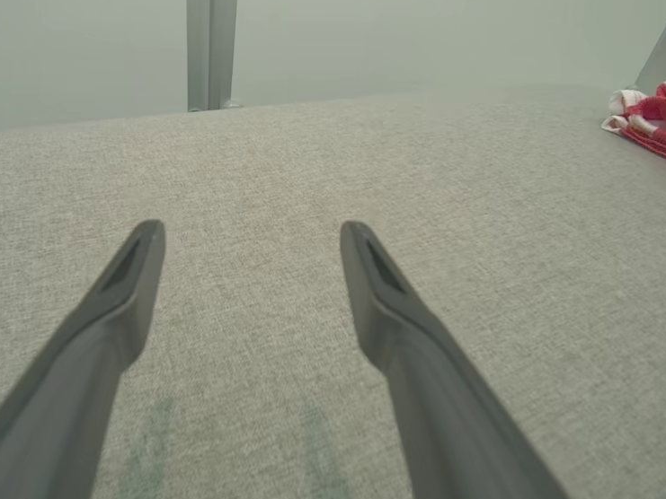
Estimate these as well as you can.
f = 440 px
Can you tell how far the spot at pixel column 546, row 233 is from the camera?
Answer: It's about 0.256 m away.
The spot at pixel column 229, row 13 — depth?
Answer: Roughly 0.520 m from the viewpoint.
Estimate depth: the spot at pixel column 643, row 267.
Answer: 0.250 m.
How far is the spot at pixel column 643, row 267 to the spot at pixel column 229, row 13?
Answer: roughly 0.497 m
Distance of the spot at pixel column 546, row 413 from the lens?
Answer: Looks like 0.173 m.
